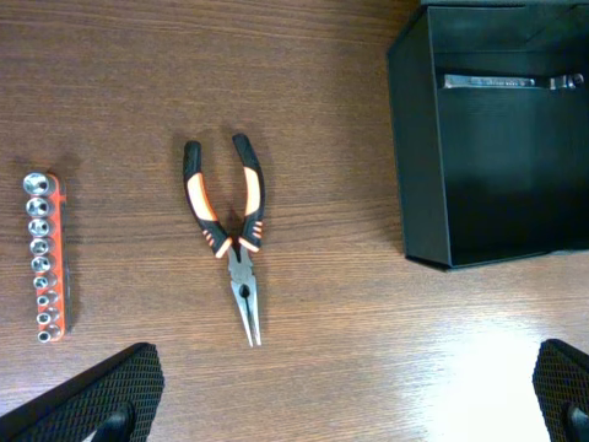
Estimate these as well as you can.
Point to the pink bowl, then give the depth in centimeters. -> not found
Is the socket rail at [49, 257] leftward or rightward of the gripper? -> left
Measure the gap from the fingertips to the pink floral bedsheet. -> not found
